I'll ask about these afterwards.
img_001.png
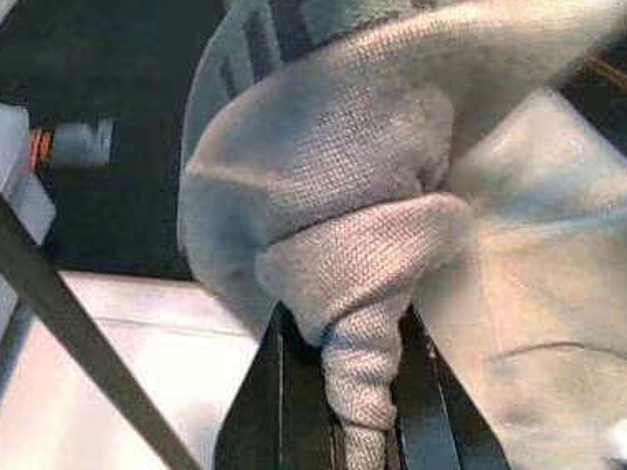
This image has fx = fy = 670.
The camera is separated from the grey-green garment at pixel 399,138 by 7cm.
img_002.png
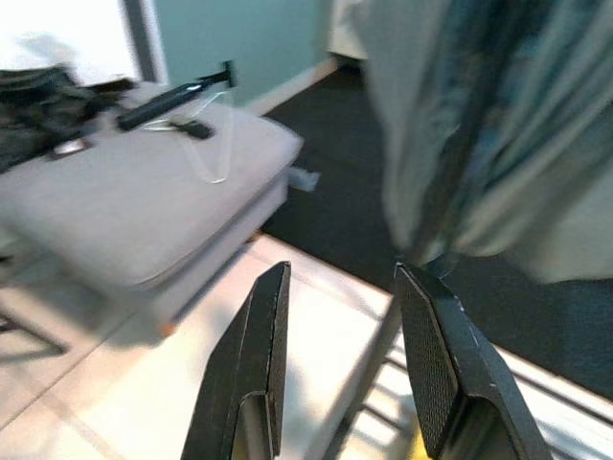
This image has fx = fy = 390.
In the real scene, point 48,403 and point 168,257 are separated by 36cm, point to point.
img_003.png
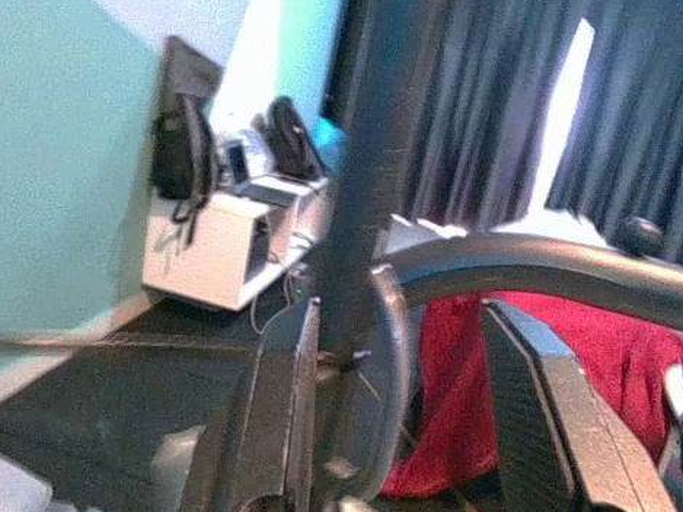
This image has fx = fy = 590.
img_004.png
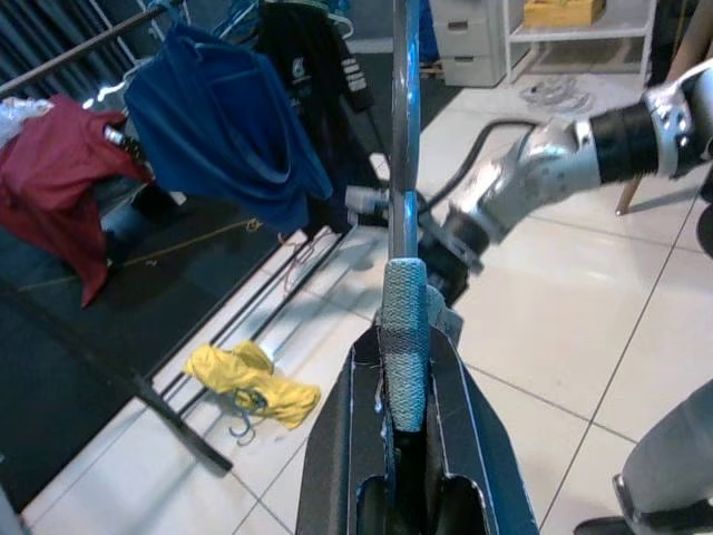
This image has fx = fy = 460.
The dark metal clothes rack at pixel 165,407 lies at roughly 101cm from the camera.
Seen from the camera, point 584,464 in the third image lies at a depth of 7cm.
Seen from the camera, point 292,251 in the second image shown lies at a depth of 94cm.
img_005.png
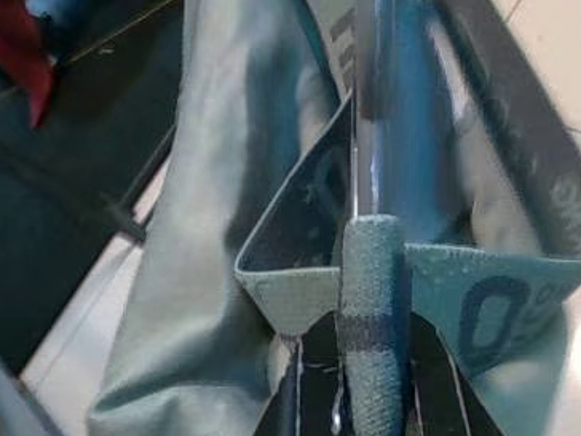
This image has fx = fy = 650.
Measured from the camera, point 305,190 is 14cm away.
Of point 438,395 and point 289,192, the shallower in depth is point 438,395.
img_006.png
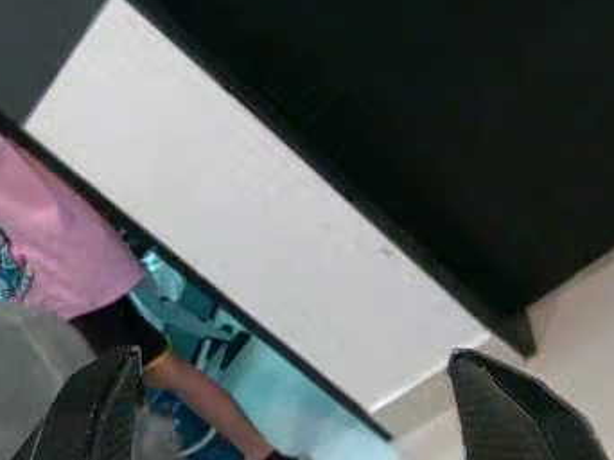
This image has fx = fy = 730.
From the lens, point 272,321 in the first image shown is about 8cm away.
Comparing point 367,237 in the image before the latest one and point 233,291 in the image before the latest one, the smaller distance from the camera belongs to point 367,237 in the image before the latest one.
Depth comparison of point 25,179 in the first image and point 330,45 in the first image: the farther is point 25,179 in the first image.
